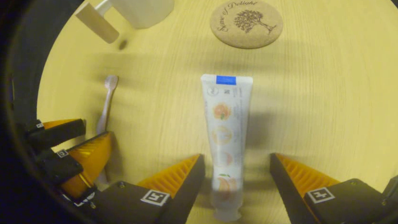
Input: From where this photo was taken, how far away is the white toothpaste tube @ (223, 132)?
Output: ~141 mm.
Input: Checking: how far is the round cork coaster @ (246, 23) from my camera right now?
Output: ~151 mm.
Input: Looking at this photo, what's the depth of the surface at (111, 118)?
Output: ~198 mm.
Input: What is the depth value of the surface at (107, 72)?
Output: ~207 mm.
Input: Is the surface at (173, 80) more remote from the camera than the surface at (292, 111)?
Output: Yes.
